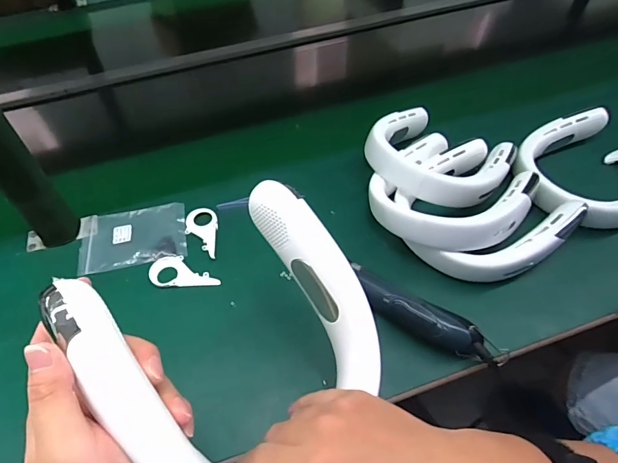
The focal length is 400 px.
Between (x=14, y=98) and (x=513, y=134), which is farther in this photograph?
(x=14, y=98)

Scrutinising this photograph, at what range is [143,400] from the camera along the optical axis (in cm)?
21.0

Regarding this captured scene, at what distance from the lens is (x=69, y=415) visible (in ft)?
0.61

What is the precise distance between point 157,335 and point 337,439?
0.976ft

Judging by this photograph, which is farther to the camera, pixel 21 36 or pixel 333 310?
pixel 21 36

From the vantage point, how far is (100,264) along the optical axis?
1.742 feet

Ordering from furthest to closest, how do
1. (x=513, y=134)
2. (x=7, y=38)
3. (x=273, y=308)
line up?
(x=7, y=38) > (x=513, y=134) > (x=273, y=308)

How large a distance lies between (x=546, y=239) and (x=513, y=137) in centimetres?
22.4

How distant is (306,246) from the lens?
1.053ft

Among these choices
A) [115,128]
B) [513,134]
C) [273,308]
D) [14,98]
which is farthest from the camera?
[115,128]

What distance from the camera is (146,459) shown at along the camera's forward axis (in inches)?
7.97

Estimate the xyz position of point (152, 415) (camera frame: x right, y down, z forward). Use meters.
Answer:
(-0.086, 0.101, 0.211)

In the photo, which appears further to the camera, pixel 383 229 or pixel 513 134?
pixel 513 134

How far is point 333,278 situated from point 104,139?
4.463 ft

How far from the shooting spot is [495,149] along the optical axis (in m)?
0.62

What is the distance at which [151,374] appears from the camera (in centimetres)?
22.4

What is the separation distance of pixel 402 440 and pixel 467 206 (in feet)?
1.23

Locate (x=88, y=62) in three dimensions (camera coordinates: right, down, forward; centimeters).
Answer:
(-71.9, -55.1, 123.8)

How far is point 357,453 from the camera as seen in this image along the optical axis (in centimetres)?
23.3

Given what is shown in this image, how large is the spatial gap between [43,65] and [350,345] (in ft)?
4.44

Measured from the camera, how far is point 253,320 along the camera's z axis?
0.48 meters

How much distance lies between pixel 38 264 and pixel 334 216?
433 mm

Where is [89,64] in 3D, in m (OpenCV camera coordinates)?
(-0.718, -0.545, 1.244)
